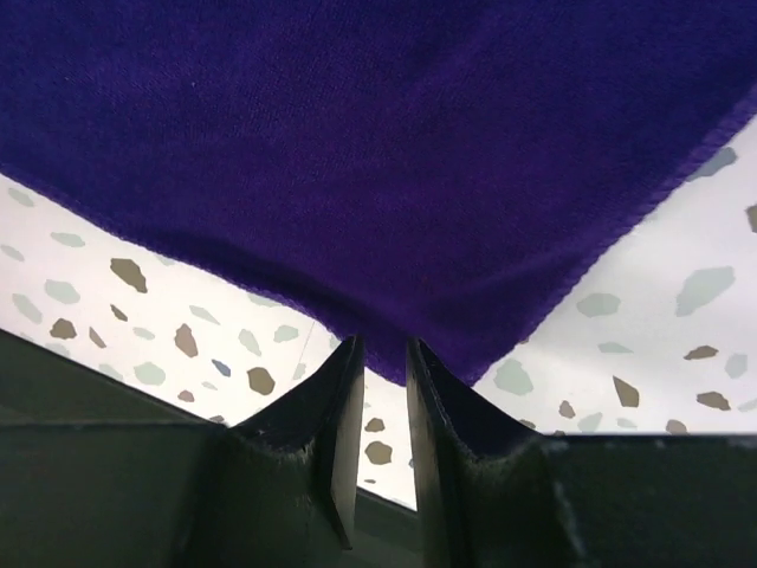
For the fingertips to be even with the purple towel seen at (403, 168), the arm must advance 45 mm.
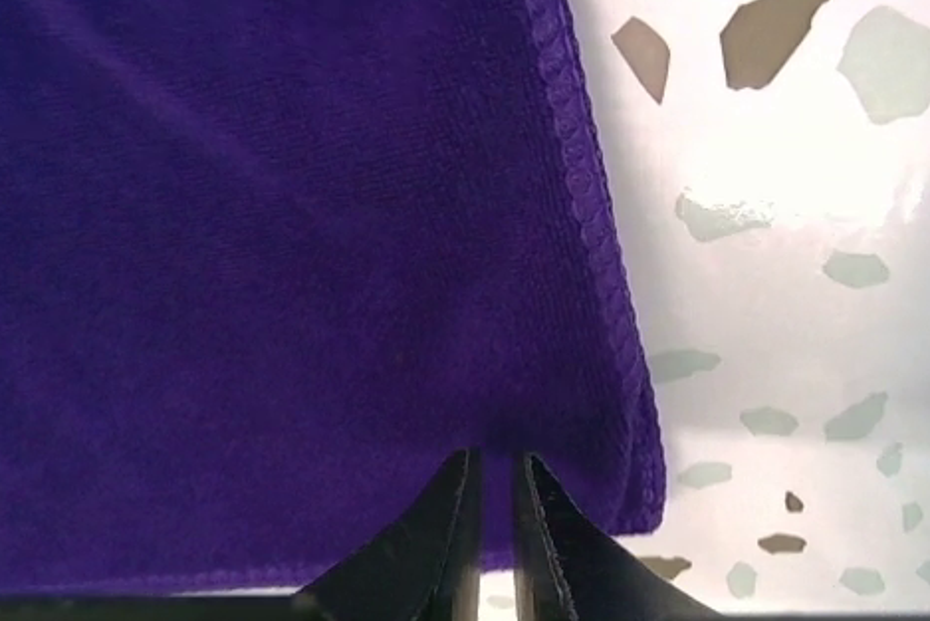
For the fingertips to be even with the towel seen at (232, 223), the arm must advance 36 mm.
